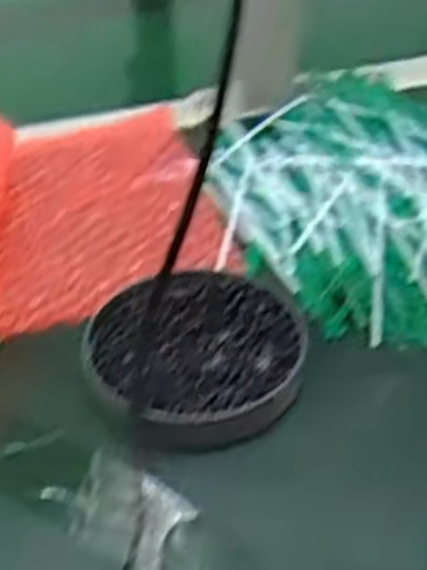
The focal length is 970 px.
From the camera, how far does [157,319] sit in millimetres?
527

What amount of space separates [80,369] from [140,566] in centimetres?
12.8

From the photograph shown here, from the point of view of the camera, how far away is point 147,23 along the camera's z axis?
117.8cm

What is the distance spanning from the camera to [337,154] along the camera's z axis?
2.208 feet

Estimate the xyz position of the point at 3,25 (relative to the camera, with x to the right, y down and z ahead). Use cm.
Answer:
(-25.3, -31.1, 118.2)

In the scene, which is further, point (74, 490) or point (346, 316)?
point (346, 316)

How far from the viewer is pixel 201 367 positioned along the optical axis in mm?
504

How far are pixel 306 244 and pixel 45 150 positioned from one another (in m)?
0.214

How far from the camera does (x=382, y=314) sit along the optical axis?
0.552 m

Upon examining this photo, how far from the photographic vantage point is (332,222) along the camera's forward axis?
0.619 meters

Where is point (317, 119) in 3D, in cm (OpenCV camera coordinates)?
(7.5, -11.9, 71.9)

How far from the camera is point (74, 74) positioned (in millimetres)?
1273

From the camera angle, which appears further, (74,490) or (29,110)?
(29,110)

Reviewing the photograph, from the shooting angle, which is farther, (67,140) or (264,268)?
(67,140)

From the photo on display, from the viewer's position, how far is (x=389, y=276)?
570mm

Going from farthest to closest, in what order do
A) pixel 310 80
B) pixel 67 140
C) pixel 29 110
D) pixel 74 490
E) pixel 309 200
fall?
1. pixel 29 110
2. pixel 310 80
3. pixel 67 140
4. pixel 309 200
5. pixel 74 490

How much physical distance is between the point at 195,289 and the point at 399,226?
0.144 metres

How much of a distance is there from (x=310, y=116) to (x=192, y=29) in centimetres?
51.4

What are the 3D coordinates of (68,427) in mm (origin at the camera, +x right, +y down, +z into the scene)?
(-73, 72, 485)

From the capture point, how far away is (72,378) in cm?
50.4

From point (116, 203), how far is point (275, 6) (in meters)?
0.719

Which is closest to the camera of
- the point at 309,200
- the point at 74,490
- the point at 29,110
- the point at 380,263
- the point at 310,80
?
the point at 74,490

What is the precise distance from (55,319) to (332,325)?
0.521 feet
